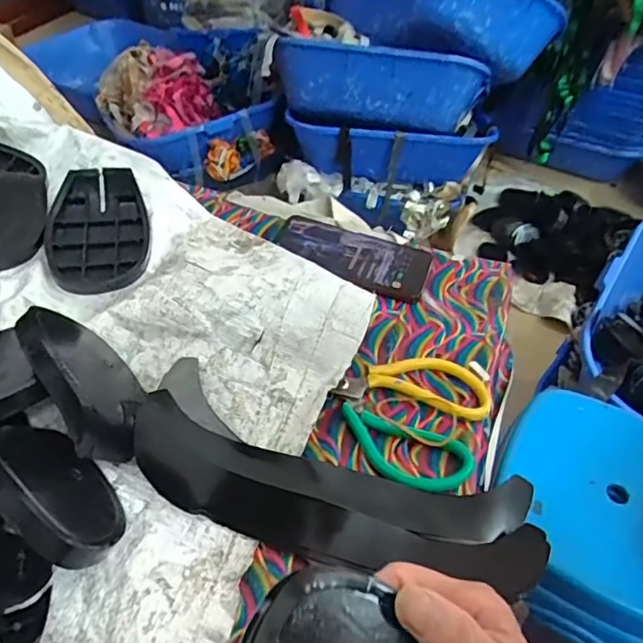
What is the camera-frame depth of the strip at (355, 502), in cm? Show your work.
Edge pixels: (134, 421), (545, 569)
Real size parallel to the image plane ≈ 30.4 cm
Apparent size = √((545 − 134)² + (569 − 421)²) = 437 px
Focal length ≈ 570 px
Depth = focal length × real size ÷ apparent size = 570 × 30.4 ÷ 437 = 39.7 cm
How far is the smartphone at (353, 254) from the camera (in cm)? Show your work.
Edge pixels: (275, 238), (426, 278)
Real size parallel to the image plane ≈ 16.0 cm
Apparent size = √((426 − 275)² + (278 − 238)²) = 156 px
Depth = focal length × real size ÷ apparent size = 570 × 16.0 ÷ 156 = 58.5 cm
